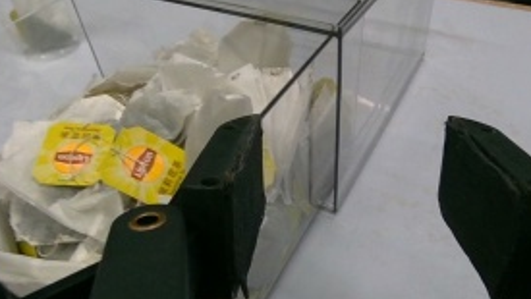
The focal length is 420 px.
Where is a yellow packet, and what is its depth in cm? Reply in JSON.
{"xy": [143, 163], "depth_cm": 16.9}
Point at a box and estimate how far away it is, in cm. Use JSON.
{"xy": [257, 12], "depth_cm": 17.3}
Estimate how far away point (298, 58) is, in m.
0.188
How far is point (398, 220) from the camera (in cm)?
22.8
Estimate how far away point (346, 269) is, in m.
0.207
